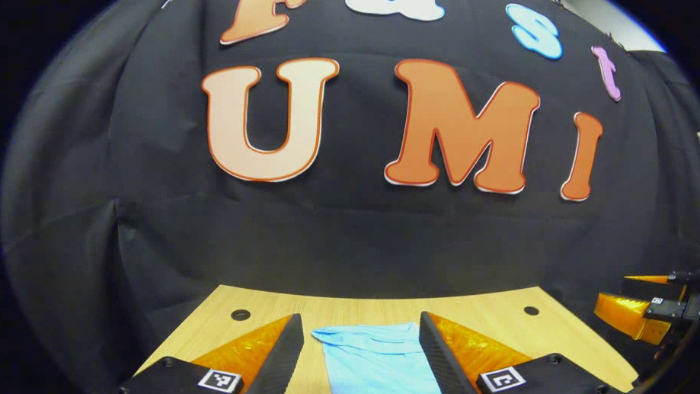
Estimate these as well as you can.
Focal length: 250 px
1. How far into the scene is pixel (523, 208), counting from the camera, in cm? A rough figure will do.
About 52 cm.
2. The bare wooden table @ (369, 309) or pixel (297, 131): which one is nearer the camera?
Pixel (297, 131).
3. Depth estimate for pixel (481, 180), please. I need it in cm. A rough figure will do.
About 49 cm.
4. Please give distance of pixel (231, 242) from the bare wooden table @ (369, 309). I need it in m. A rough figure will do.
About 0.42 m.
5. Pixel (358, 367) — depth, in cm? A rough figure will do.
About 38 cm.
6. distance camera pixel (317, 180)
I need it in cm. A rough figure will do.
About 51 cm.
